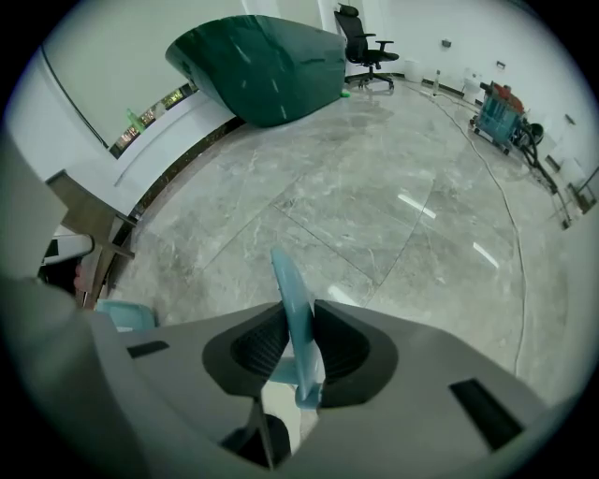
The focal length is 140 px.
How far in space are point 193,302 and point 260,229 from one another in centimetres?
32.5

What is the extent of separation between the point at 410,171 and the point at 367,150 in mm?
197

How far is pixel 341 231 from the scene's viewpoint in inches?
14.59

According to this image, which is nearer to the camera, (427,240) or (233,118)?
(427,240)

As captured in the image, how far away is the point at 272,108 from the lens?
0.67 metres

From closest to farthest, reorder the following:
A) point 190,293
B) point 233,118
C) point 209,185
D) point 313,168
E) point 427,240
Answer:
point 427,240
point 190,293
point 313,168
point 209,185
point 233,118

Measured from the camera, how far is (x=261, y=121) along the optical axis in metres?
0.76

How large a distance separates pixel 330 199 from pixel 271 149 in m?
0.47

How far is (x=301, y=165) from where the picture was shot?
1.757 ft

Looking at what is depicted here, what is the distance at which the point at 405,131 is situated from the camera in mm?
548

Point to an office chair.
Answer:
[361, 36]

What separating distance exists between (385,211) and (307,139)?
0.53 meters

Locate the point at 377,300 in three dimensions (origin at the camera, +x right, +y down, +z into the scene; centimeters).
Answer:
(16.8, 14.7, 27.7)

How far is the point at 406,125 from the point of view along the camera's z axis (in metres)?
0.58

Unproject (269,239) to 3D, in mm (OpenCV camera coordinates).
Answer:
(-96, 12, 406)

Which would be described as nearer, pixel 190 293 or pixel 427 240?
pixel 427 240

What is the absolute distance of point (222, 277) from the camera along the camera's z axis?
379mm

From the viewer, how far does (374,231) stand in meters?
0.35
